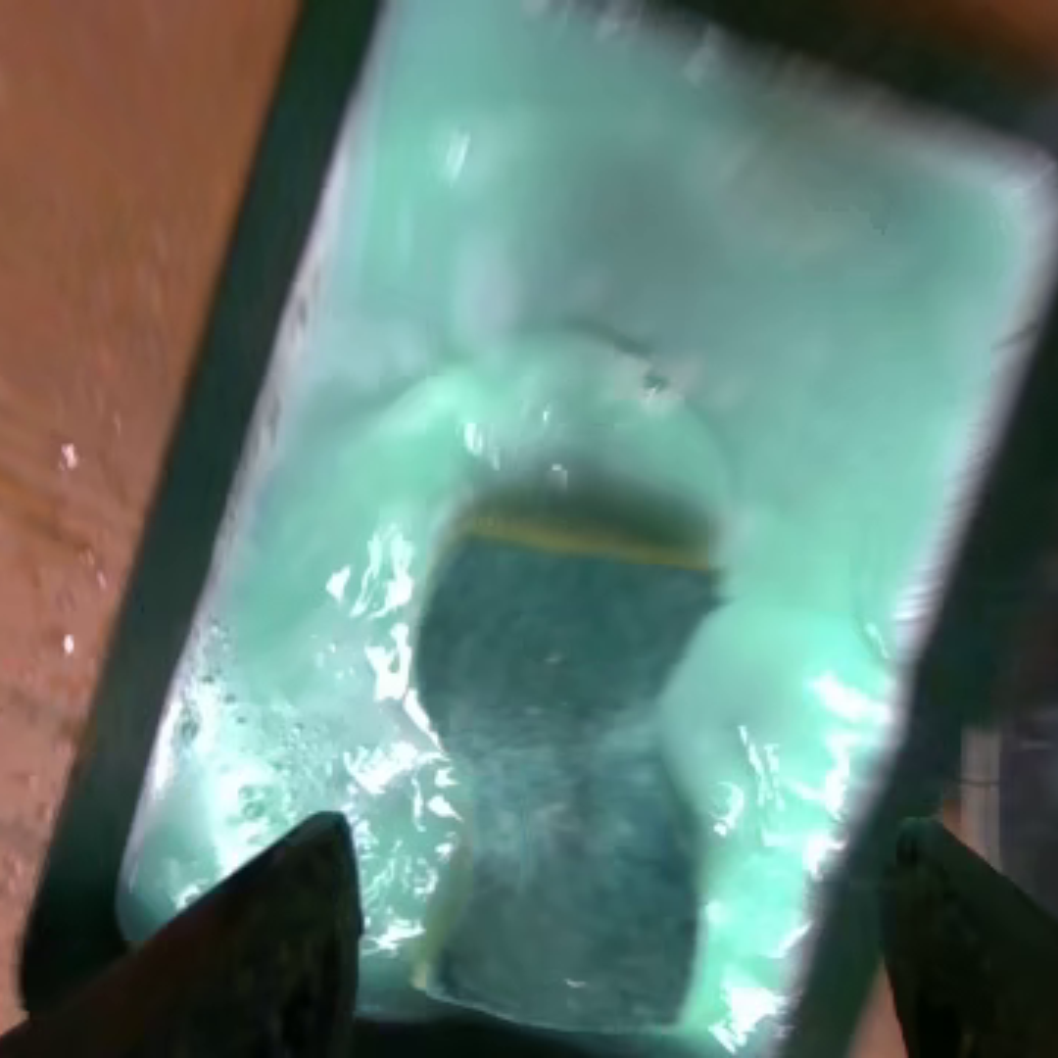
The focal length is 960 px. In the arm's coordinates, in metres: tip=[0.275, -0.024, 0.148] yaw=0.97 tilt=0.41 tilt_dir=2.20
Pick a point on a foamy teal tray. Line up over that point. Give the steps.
Foamy teal tray: at (251, 374)
Spot straight below the gripper: (534, 634)
Gap right in the picture: about -0.067 m
Gap up in the picture: about 0.061 m
Picture right, in the arm's axes = (cos(yaw), sin(yaw)) = (cos(0.97), sin(0.97)) = (0.565, 0.825)
Picture up, in the arm's axes = (-sin(yaw), cos(yaw)) = (-0.825, 0.565)
Move = gap right * picture right + gap up * picture up = -0.067 * (0.565, 0.825) + 0.061 * (-0.825, 0.565) = (-0.088, -0.021) m
Goal = tip + move = (0.275, -0.024) + (-0.088, -0.021) = (0.187, -0.045) m
Distance to move = sqrt((-0.088)^2 + (-0.021)^2) = 0.090 m
Lined up already (within 0.02 m)? 0.090 >= 0.02, so no
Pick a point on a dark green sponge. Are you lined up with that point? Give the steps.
Dark green sponge: at (568, 747)
Spot straight below the gripper: (534, 634)
Gap right in the picture: about 0.008 m
Gap up in the picture: about -0.028 m
Picture right, in the arm's axes = (cos(yaw), sin(yaw)) = (cos(0.97), sin(0.97)) = (0.565, 0.825)
Picture up, in the arm's axes = (-sin(yaw), cos(yaw)) = (-0.825, 0.565)
Move = gap right * picture right + gap up * picture up = 0.008 * (0.565, 0.825) + (-0.028) * (-0.825, 0.565) = (0.028, -0.009) m
Goal = tip + move = (0.275, -0.024) + (0.028, -0.009) = (0.303, -0.033) m
Distance to move = sqrt(0.028^2 + (-0.009)^2) = 0.029 m
Lined up (within 0.02 m)? 0.029 >= 0.02, so no
